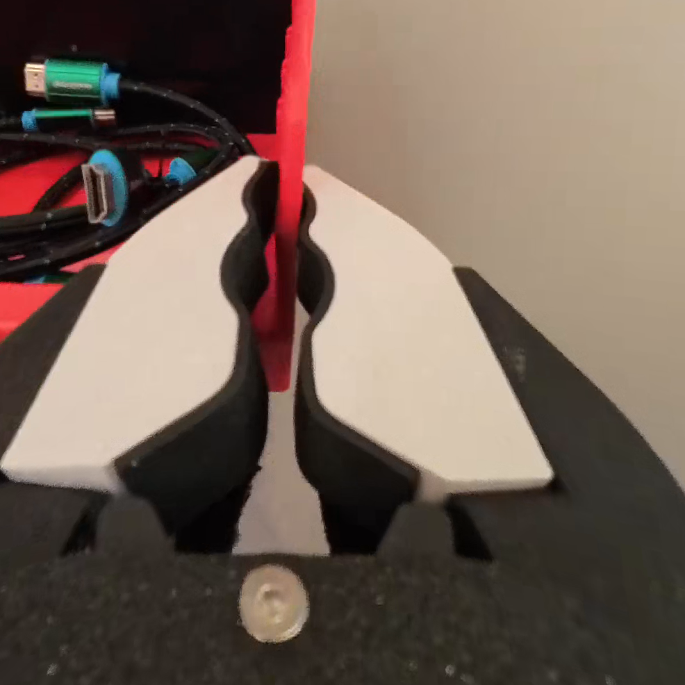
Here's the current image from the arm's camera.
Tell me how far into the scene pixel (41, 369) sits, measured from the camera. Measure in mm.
Roughly 73 millimetres from the viewpoint.

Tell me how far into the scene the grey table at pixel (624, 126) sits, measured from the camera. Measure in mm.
Roughly 329 millimetres from the viewpoint.

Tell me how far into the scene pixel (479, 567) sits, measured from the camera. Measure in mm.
Roughly 60 millimetres from the viewpoint.

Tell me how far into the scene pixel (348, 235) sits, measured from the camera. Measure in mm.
Roughly 99 millimetres from the viewpoint.

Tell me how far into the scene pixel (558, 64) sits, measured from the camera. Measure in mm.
Roughly 353 millimetres from the viewpoint.

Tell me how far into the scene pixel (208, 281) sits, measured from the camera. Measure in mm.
Roughly 88 millimetres from the viewpoint.

